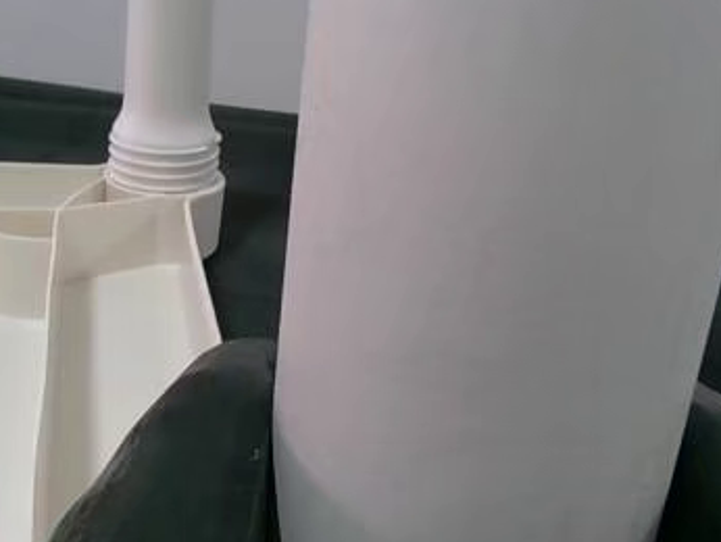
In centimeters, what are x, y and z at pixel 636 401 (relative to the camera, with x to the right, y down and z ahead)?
(2.0, 1.0, 6.1)

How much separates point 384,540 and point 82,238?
1.076ft

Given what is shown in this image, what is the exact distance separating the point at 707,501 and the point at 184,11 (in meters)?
0.34

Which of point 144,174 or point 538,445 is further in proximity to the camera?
point 144,174

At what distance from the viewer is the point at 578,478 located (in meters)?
0.06

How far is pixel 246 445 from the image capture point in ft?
0.21

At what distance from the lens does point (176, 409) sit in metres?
0.07

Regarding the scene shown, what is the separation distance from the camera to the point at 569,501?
0.06 m

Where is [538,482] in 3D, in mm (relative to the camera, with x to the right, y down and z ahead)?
(13, 15, 60)

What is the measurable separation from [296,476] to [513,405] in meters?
0.02

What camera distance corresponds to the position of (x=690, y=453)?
0.224ft

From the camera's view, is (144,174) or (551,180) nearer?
(551,180)

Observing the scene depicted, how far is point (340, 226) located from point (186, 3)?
12.97 inches

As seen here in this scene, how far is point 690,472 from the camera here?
0.219ft

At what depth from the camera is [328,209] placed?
2.42 inches

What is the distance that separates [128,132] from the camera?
0.38 meters

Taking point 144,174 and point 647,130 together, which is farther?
point 144,174

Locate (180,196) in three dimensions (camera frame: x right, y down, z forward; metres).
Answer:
(-0.081, -0.033, 0.380)

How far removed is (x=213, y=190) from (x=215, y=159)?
1.5 centimetres

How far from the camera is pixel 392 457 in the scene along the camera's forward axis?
0.199 feet
